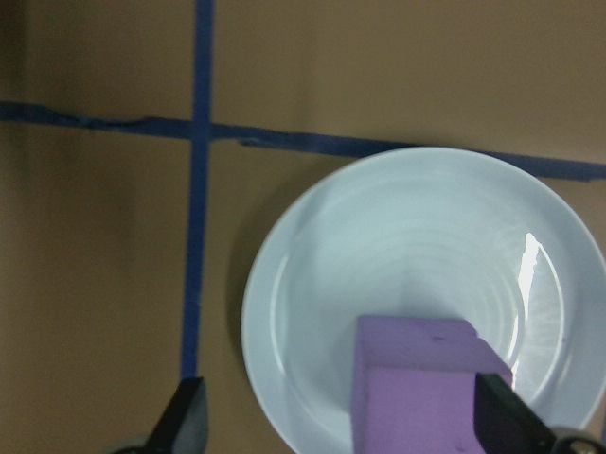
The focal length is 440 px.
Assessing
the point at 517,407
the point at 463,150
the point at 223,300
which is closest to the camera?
the point at 517,407

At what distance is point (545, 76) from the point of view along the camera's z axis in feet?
0.76

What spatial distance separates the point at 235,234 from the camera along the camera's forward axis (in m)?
0.24

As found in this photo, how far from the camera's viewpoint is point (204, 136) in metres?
0.24

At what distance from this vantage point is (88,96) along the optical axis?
23.6 cm

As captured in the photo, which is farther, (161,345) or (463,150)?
(161,345)

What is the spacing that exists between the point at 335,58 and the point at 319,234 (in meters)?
0.09

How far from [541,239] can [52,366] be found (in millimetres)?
288

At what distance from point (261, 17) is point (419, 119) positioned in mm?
99

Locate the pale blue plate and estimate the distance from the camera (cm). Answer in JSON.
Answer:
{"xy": [407, 246], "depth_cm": 24.1}

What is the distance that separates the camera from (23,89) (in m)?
0.24

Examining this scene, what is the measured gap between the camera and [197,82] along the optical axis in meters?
0.23

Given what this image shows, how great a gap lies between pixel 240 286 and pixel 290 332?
0.128ft

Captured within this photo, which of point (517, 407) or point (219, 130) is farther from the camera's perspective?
point (219, 130)

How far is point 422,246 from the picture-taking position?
9.50 inches

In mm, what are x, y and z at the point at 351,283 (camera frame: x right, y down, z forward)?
(25, 32, 245)

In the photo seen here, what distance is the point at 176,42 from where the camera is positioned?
0.754 feet

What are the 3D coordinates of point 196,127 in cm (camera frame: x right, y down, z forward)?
(-6.0, -5.4, 23.7)
